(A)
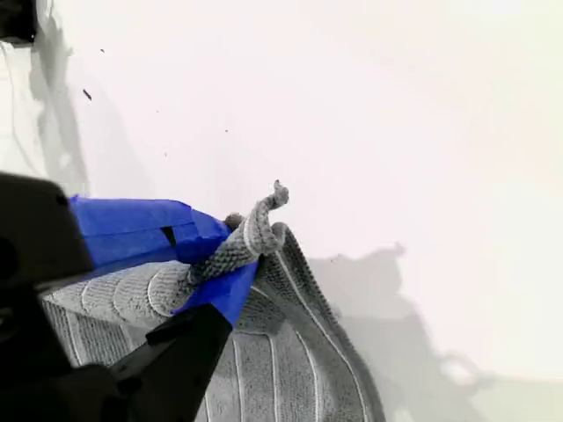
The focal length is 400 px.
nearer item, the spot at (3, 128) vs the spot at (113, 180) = spot at (113, 180)
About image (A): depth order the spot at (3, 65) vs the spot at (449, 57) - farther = spot at (3, 65)
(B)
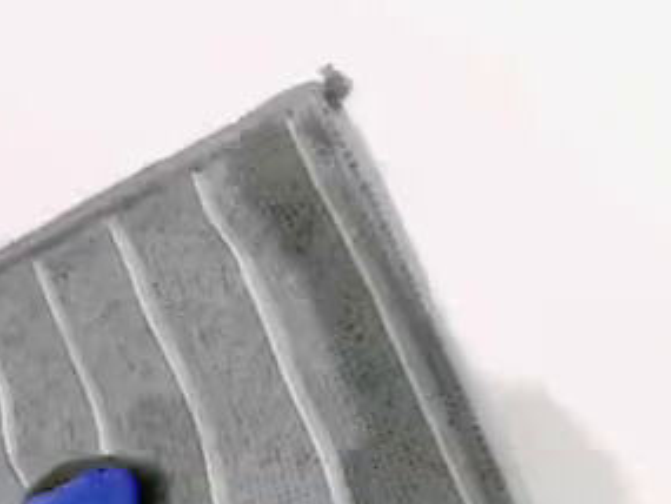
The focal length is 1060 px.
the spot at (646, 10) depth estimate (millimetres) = 181
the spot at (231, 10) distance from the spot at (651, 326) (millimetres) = 98
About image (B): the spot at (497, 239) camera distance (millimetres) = 197
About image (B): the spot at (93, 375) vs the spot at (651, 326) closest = spot at (651, 326)
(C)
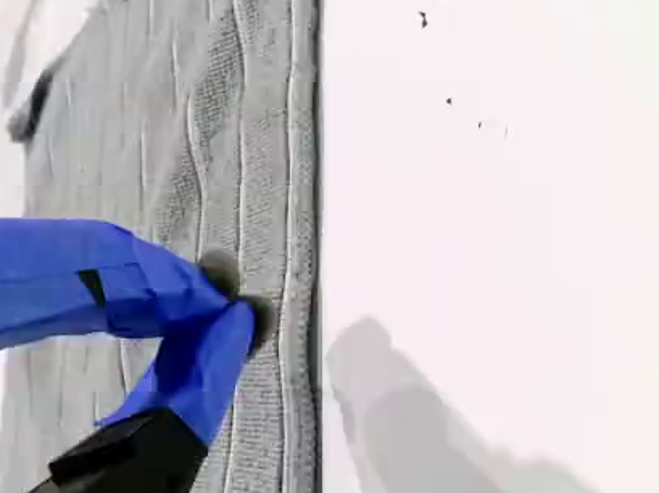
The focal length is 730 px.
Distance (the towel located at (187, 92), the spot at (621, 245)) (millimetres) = 163
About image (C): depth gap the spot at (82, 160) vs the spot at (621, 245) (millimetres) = 226
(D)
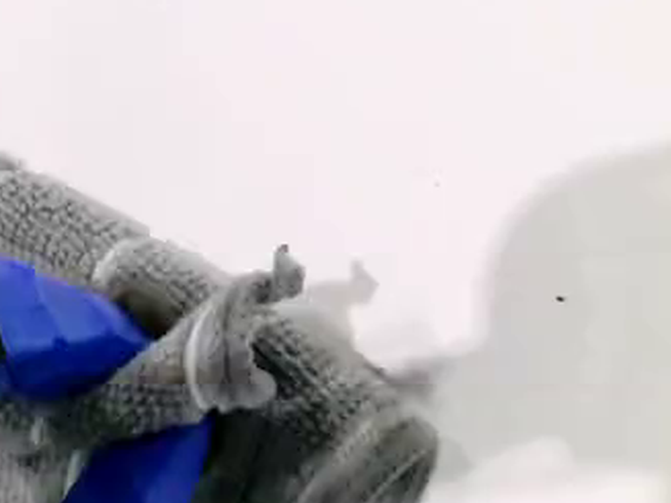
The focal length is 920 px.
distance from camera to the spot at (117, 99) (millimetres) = 162
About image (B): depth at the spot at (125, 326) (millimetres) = 233
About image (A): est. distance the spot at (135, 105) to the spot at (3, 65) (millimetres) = 247
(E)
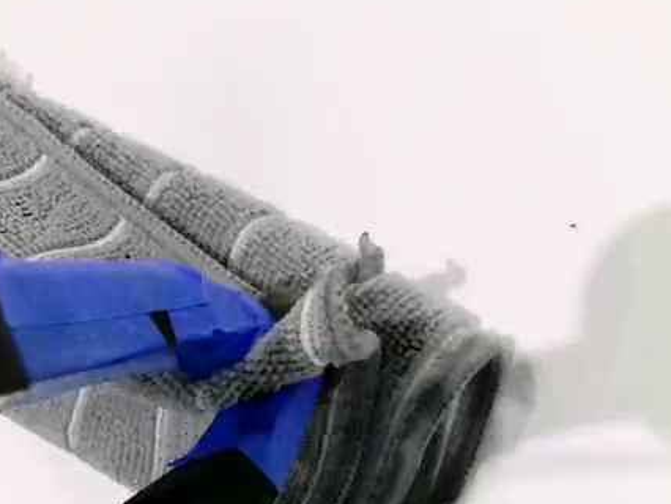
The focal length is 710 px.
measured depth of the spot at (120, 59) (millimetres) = 189
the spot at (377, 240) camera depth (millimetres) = 170
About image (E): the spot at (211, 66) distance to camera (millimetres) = 178
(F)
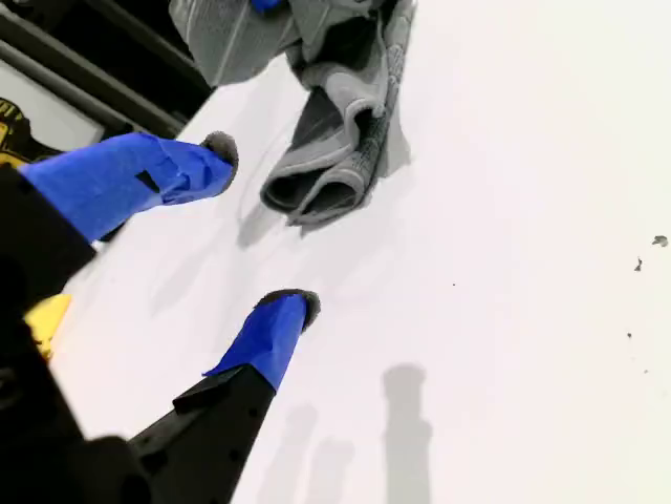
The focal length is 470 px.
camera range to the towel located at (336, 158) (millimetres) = 269
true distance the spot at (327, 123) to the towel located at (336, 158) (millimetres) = 39
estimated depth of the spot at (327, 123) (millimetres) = 297
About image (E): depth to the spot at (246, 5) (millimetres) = 169
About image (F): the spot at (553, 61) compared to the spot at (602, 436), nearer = spot at (602, 436)
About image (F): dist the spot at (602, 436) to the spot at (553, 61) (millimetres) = 157
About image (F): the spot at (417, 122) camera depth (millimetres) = 269
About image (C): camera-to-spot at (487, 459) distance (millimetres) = 126
